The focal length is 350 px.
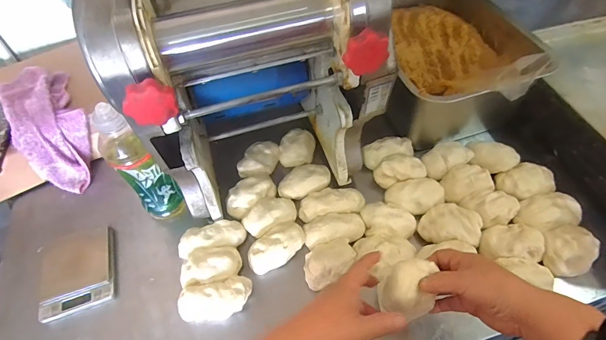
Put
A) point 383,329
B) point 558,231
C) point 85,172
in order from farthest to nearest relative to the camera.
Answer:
1. point 85,172
2. point 558,231
3. point 383,329

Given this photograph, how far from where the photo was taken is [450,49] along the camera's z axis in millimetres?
686

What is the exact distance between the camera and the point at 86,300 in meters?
0.52

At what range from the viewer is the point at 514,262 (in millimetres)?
495

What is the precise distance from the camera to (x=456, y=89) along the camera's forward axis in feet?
1.78

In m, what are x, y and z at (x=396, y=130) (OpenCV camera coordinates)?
(0.186, -0.079, 0.697)

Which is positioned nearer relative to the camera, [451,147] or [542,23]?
[451,147]

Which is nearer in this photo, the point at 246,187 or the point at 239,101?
the point at 239,101

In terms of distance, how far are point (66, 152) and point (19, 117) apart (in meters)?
0.09

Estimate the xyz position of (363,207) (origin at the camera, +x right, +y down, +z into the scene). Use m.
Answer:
(0.099, 0.061, 0.568)

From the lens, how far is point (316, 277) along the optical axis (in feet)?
1.62

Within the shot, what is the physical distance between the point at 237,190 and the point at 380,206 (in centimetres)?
23.3

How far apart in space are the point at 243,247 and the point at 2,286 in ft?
1.20

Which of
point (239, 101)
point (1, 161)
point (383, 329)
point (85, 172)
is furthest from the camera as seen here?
point (85, 172)

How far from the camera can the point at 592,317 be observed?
30.0 centimetres

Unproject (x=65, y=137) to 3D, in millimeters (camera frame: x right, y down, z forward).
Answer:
(-425, -58, 626)

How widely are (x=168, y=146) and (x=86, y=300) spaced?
0.29 metres

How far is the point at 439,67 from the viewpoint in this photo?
67.8 centimetres

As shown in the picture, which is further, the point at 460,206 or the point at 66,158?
the point at 66,158

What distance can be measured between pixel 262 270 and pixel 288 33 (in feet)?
1.09

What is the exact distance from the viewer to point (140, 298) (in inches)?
20.57

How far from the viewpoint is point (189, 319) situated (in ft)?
1.60

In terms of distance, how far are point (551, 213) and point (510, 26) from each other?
340 millimetres
